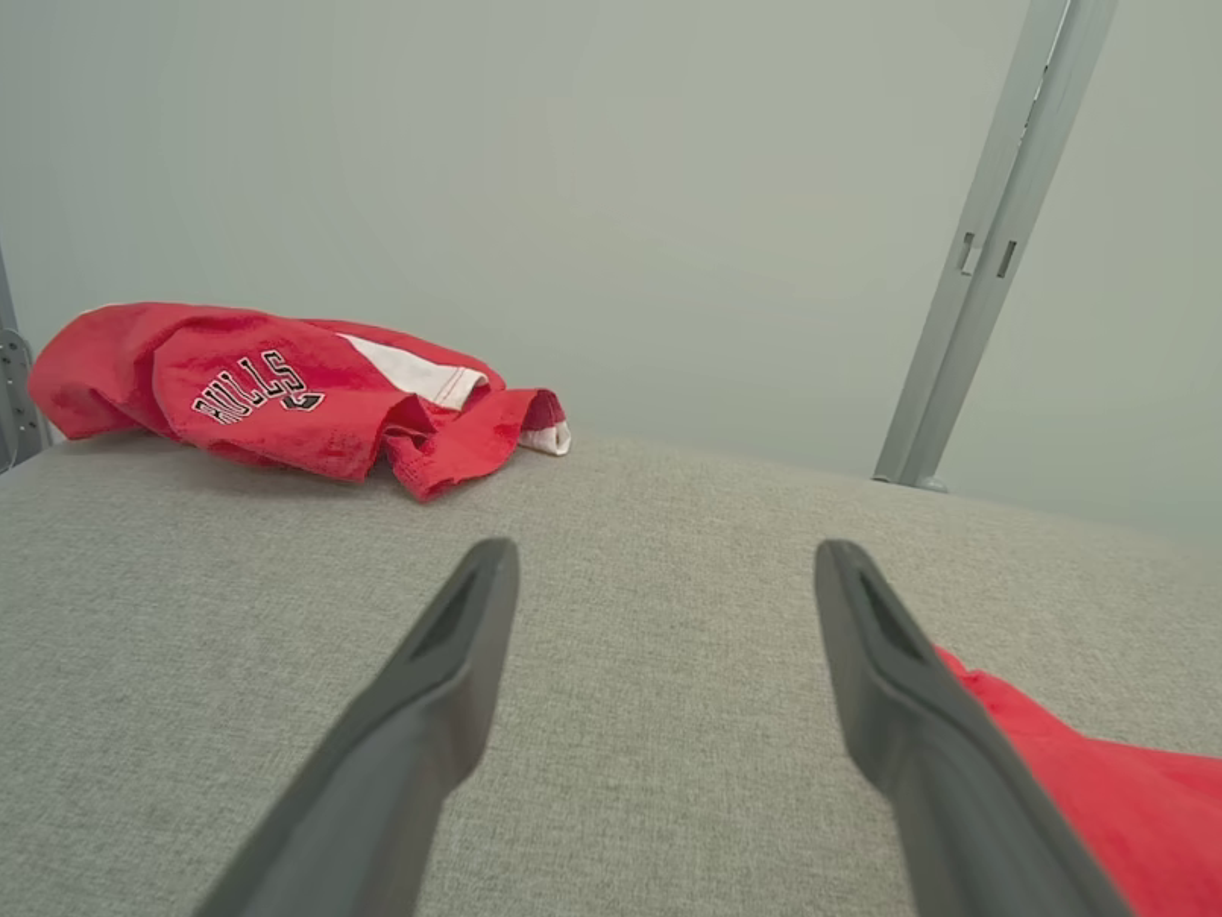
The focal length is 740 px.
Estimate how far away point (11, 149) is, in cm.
64.4
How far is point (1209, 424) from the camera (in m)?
0.751
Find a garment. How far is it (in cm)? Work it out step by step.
Location: (316, 397)
Edge pixels: (42, 350), (569, 442)
Size in the image = sqrt((569 - 42)^2 + (442 - 350)^2) = 535 px
Physical size: about 27.0 cm
Depth = focal length * physical size / size in the image = 740 * 27.0 / 535 = 37.3 cm
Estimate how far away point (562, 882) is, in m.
0.199
